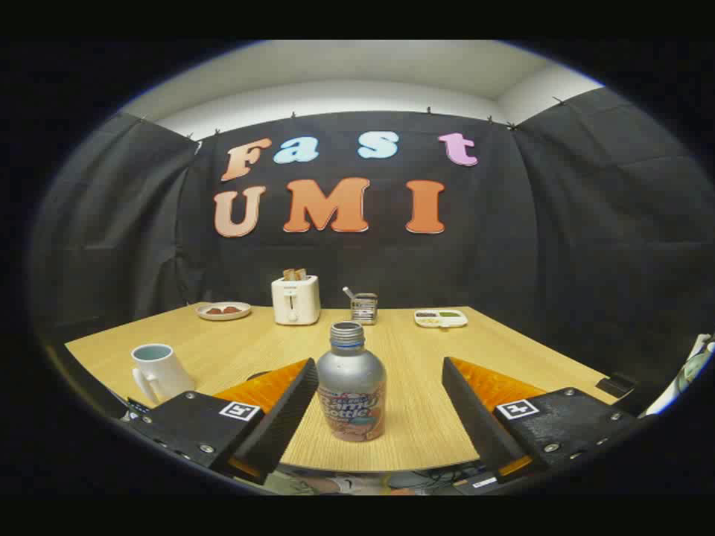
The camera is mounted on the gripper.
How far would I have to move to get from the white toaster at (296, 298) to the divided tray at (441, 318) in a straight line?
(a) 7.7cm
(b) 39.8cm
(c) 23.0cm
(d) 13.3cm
b
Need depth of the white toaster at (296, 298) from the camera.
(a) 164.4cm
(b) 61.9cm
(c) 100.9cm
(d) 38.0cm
b
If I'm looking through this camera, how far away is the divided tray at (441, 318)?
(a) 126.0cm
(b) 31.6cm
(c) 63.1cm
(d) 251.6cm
c
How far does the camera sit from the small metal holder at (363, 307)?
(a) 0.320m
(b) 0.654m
b
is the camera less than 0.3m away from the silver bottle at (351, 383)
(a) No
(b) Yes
b
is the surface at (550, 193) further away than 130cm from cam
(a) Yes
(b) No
b
